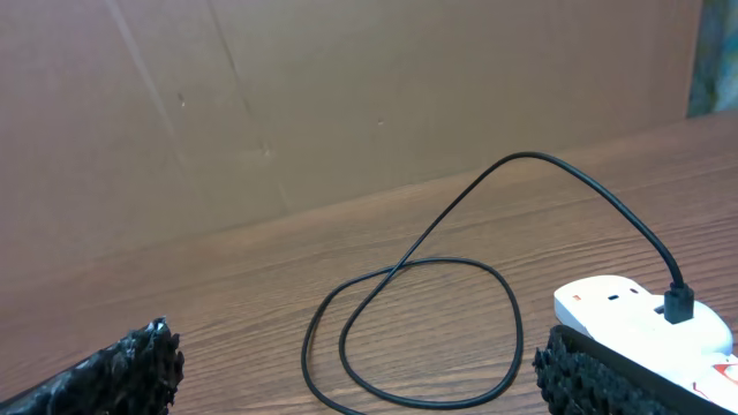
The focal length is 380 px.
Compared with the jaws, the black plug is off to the right.
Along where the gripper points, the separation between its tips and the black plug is 10 cm.
